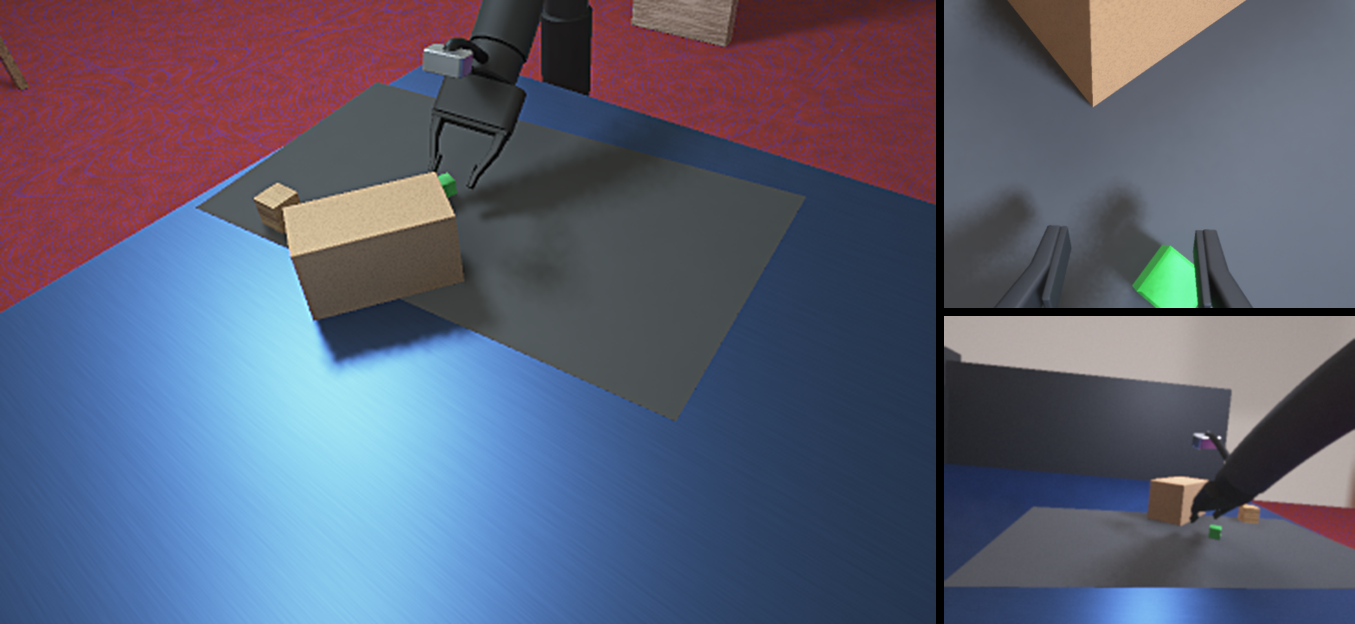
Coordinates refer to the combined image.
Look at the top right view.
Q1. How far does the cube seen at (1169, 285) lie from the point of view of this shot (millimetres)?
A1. 146 millimetres from the camera.

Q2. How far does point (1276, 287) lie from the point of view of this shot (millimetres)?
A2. 174 millimetres from the camera.

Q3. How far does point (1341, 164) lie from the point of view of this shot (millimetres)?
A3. 192 millimetres from the camera.

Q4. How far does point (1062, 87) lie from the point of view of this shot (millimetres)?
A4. 181 millimetres from the camera.

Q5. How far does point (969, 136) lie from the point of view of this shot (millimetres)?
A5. 169 millimetres from the camera.

